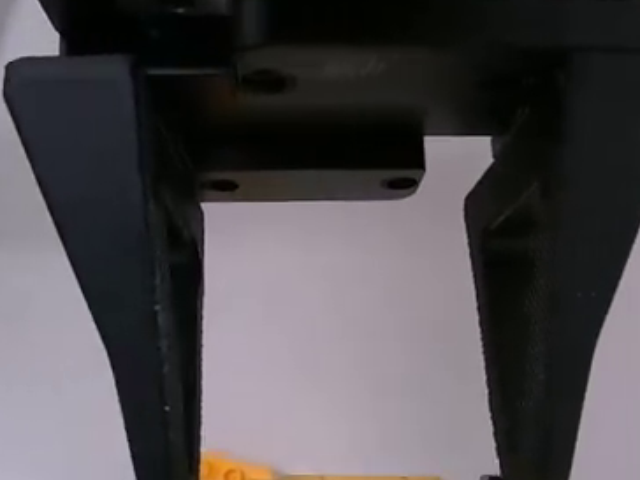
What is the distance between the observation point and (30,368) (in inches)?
14.82

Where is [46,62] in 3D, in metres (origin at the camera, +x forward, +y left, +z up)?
(0.100, 0.039, 0.025)

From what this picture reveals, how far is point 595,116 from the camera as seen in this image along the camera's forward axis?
105 millimetres

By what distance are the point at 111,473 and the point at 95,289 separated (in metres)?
0.27

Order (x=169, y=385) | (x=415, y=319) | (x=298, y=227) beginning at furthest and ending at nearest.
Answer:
(x=298, y=227)
(x=415, y=319)
(x=169, y=385)

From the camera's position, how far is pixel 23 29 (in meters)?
0.52

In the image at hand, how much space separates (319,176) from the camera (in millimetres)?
151

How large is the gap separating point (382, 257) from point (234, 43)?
27.4 centimetres

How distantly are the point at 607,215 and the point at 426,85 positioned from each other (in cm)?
3.7

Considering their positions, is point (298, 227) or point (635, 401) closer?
point (635, 401)

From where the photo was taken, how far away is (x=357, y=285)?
36.9 centimetres

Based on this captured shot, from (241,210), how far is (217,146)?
0.857ft

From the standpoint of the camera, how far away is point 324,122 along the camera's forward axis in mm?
141

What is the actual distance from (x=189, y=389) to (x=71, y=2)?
6.8 centimetres

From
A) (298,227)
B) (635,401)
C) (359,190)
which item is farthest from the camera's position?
(298,227)

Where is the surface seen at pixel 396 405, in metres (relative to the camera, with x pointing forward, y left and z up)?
(0.333, -0.037, -0.081)

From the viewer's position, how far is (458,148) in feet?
1.32

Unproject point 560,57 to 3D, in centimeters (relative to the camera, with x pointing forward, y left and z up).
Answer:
(10.8, -3.8, 2.9)

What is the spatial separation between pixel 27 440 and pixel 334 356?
165mm

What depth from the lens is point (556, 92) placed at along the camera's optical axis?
0.11 metres

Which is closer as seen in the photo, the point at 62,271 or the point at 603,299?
the point at 603,299

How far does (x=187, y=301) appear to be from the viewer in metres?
0.14

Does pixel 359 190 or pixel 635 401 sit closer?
pixel 359 190
